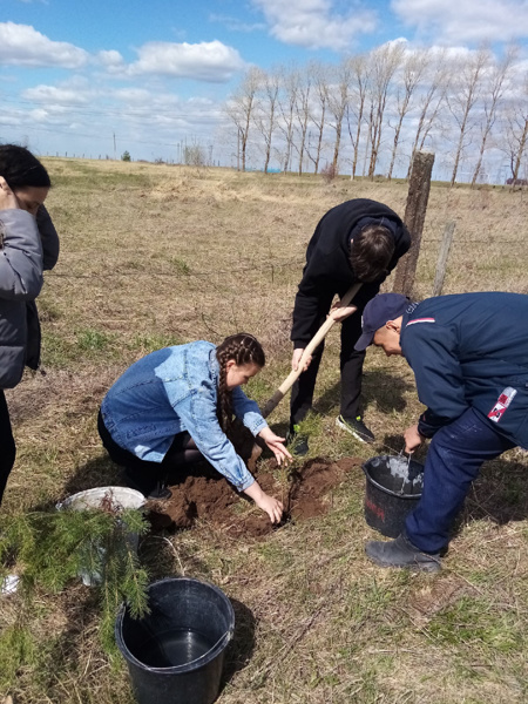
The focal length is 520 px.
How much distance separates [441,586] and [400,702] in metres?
0.75

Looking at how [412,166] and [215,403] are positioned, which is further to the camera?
[412,166]

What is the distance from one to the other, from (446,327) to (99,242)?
1050 cm

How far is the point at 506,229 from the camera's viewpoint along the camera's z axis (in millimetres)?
16219

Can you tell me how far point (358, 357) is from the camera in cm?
412

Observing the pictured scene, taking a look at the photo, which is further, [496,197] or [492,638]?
[496,197]

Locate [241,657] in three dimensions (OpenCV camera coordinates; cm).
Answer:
(-10, 135, 231)

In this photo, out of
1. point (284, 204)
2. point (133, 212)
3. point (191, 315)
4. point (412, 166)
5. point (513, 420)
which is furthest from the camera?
point (284, 204)

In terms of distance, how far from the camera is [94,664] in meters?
2.22

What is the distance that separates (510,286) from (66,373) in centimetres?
741

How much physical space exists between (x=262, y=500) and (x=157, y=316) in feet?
14.7

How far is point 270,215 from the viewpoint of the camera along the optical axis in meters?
19.2

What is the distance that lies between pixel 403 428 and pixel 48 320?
435 centimetres

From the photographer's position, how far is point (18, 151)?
6.95 ft

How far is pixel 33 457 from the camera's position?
368 cm

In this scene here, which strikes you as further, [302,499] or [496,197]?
[496,197]

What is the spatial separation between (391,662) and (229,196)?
23253mm

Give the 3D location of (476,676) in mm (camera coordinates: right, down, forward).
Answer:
(912, 1389, 2242)

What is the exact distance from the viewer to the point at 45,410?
4270 mm

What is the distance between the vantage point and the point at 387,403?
16.1ft

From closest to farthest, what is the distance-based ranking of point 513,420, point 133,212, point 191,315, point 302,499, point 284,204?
point 513,420, point 302,499, point 191,315, point 133,212, point 284,204

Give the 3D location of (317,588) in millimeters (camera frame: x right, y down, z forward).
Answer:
(275, 1217, 2697)

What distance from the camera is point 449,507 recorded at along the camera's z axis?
104 inches
